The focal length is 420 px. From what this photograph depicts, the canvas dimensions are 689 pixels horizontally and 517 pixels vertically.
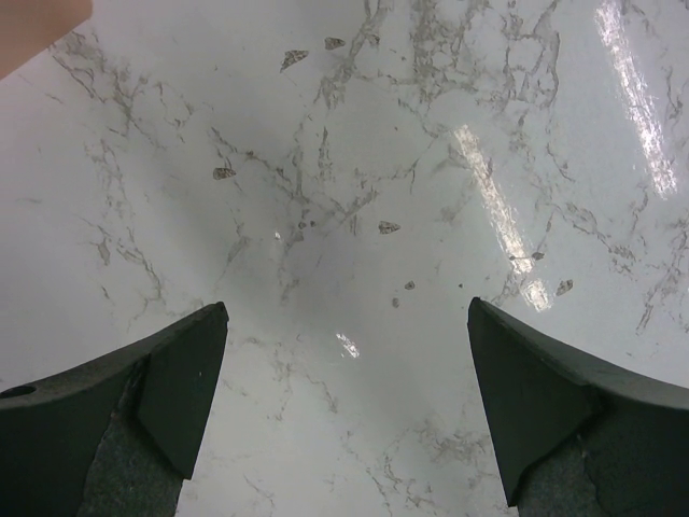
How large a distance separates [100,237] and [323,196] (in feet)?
0.369

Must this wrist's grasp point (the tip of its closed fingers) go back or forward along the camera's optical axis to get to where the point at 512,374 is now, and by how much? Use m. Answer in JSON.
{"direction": "back", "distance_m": 0.040}

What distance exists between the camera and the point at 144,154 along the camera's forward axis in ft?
0.656

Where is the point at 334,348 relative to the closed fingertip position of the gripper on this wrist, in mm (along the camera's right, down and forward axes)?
(-7, 30, 81)

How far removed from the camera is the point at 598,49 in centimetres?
20.1

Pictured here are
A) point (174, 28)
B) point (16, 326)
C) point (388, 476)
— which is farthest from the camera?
point (388, 476)

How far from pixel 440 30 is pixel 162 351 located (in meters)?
0.182

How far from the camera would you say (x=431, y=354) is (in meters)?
0.235

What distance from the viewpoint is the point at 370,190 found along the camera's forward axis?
21.1cm

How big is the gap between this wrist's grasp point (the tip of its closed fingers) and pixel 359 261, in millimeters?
72

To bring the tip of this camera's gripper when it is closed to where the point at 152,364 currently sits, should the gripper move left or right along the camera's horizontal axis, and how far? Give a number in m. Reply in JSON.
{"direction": "left", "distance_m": 0.043}

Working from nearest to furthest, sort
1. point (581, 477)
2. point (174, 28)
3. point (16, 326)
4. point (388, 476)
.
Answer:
1. point (581, 477)
2. point (174, 28)
3. point (16, 326)
4. point (388, 476)

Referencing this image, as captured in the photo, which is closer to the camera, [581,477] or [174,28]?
[581,477]

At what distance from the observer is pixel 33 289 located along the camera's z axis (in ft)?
0.695

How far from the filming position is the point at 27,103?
19.1 centimetres

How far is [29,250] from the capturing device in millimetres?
207

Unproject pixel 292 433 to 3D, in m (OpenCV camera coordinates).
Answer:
(-0.034, 0.100, 0.242)

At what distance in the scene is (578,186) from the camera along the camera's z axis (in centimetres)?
21.7

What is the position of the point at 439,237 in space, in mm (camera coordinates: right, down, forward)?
(46, -12, 219)

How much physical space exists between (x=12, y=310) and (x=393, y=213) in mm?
201

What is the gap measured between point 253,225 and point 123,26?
10.5 cm

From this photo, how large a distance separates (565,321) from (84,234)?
0.847 feet

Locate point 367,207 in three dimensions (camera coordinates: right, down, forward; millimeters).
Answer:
(9, -26, 213)

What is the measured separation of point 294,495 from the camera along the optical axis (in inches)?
9.93

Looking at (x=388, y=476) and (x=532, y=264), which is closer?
(x=532, y=264)

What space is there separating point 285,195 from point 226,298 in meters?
0.062

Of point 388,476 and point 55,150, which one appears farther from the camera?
point 388,476
